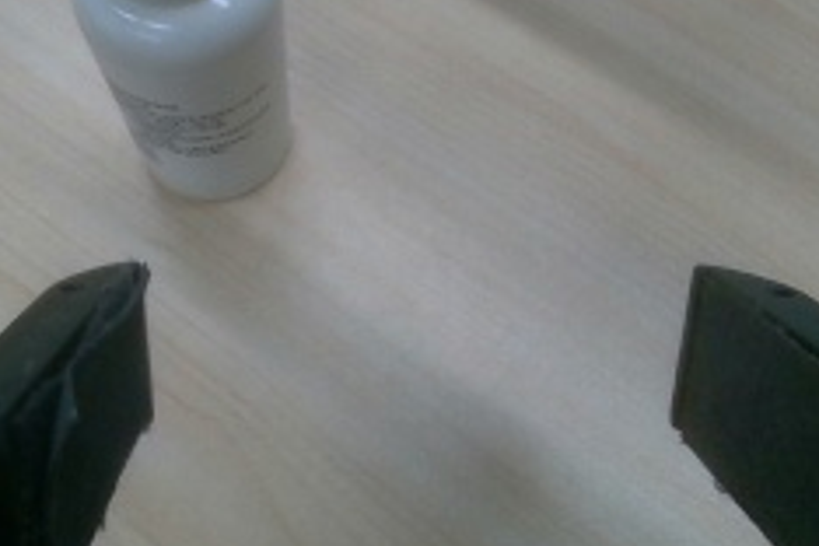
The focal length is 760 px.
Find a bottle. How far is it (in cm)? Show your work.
Pixel: (183, 29)
Edges: (80, 22), (282, 11)
Span in pixels = sqrt((282 - 80)^2 + (22 - 11)^2) = 202 px
Physical span ≈ 2.9 cm
Distance from the camera = focal length * physical span / span in pixels = 760 * 2.9 / 202 = 10.9 cm
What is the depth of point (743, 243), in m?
0.153
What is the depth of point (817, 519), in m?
0.074
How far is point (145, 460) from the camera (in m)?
0.136
